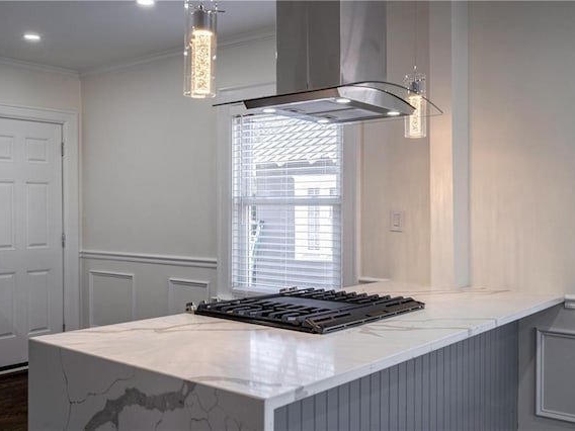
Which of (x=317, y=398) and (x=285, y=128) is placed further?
(x=285, y=128)

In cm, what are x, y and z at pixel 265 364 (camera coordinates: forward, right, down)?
(161, -6, 38)

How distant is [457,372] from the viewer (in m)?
2.66

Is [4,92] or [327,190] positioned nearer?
[327,190]

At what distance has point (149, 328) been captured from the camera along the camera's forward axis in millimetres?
2095

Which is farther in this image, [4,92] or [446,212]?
[4,92]

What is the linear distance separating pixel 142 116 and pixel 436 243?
288 cm

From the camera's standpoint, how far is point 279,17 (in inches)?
96.9

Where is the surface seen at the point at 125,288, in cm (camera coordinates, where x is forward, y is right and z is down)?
(523, -136, 61)

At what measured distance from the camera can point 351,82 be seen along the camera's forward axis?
2.31 m

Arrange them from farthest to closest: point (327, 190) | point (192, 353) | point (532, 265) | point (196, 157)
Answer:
point (196, 157), point (327, 190), point (532, 265), point (192, 353)

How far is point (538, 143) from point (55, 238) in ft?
13.4

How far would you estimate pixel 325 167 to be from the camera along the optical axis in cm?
390

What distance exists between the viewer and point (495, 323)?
7.38 ft

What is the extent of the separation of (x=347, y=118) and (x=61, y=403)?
1.59 metres

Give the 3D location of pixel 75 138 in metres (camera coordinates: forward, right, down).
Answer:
(5.56, -1.88, -0.69)

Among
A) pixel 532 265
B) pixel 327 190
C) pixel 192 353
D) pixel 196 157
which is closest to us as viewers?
pixel 192 353

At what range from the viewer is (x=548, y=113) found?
116 inches

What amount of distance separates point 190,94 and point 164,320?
80 centimetres

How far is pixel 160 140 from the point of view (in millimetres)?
4955

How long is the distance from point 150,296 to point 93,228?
0.95 m

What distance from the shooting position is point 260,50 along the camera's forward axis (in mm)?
4254

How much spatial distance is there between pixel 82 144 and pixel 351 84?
3.95 meters
